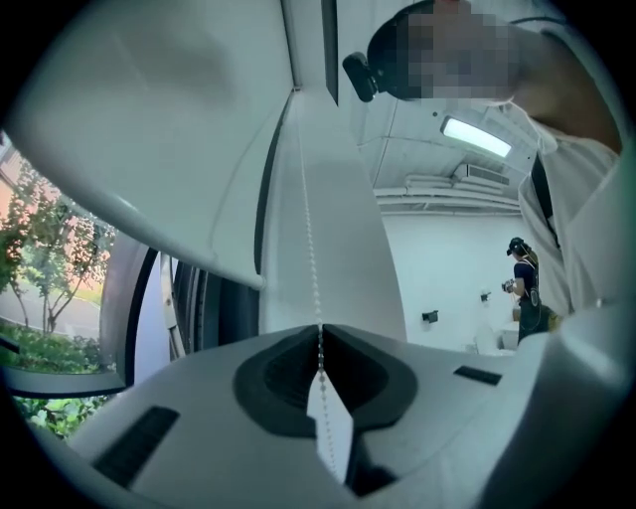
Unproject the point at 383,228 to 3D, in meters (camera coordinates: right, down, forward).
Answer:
(0.116, -0.045, 0.257)

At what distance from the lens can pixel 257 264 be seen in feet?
0.787

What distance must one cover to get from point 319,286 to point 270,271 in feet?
0.283

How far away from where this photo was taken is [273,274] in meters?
0.243

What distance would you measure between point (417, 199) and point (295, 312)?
2357mm

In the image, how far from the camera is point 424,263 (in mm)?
1850

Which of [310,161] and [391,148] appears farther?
[391,148]

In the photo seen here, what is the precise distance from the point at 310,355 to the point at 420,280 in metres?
2.190

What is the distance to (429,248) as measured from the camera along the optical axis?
6.357 feet

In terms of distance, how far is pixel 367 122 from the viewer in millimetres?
1205

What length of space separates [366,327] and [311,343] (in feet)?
0.466

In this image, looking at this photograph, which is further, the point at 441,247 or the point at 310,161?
the point at 441,247

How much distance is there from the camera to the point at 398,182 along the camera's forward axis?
6.296ft

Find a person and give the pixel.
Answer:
[524,289]

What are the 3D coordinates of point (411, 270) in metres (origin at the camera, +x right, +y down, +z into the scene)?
(1.253, 0.245, 1.825)

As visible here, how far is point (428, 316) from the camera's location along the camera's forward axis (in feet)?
5.148

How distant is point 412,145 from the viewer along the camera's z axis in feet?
4.598

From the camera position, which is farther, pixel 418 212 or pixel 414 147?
pixel 418 212
